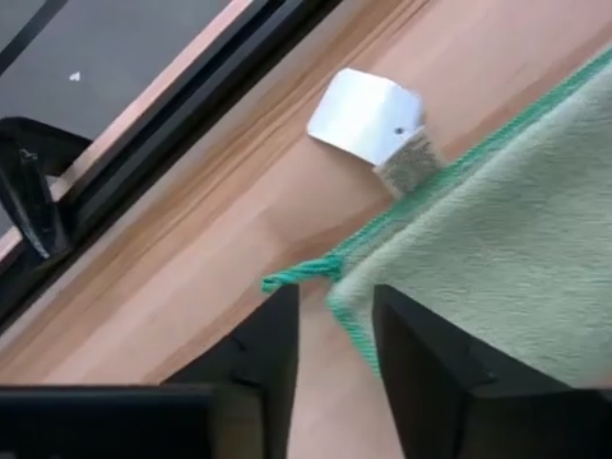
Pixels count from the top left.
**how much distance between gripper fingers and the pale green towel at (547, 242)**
Approximately 9.6 cm.

